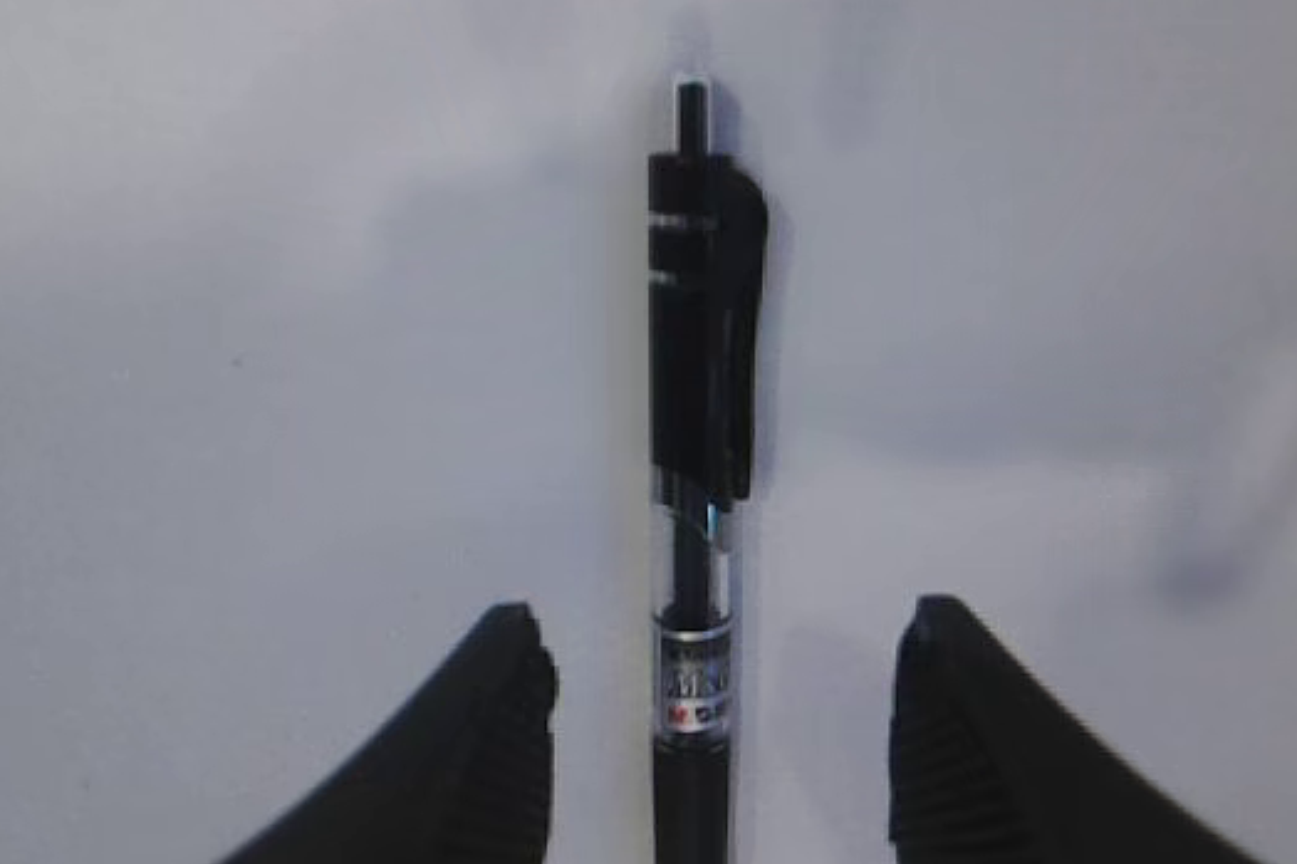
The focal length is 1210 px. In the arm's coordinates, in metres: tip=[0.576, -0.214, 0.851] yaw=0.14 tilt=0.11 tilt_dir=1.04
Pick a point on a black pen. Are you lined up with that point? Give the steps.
Black pen: at (709, 211)
Where the gripper would land: (685, 446)
Offset right in the picture: about 0.003 m
Offset up in the picture: about 0.032 m
Picture right, in the arm's axes = (cos(yaw), sin(yaw)) = (cos(0.14), sin(0.14)) = (0.990, 0.140)
Picture up, in the arm's axes = (-sin(yaw), cos(yaw)) = (-0.140, 0.990)
Move = offset right * picture right + offset up * picture up = 0.003 * (0.990, 0.140) + 0.032 * (-0.140, 0.990) = (-0.002, 0.032) m
Goal = tip + move = (0.576, -0.214) + (-0.002, 0.032) = (0.574, -0.182) m
Length of the move = sqrt((-0.002)^2 + 0.032^2) = 0.032 m
Lined up (within 0.02 m)? 0.032 >= 0.02, so no
